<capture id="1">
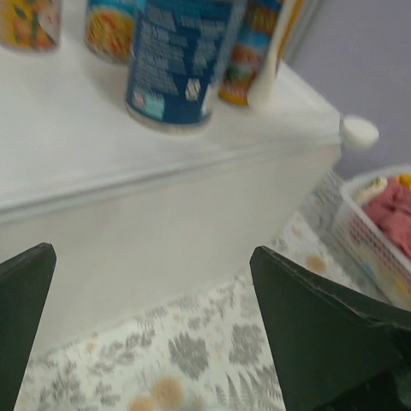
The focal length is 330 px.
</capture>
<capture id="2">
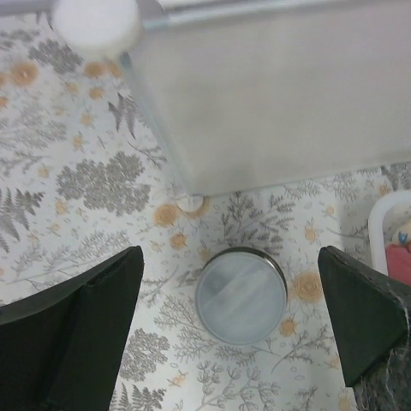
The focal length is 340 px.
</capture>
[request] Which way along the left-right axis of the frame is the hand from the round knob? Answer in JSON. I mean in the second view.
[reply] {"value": "right"}
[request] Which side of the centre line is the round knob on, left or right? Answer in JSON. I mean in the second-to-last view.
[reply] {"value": "right"}
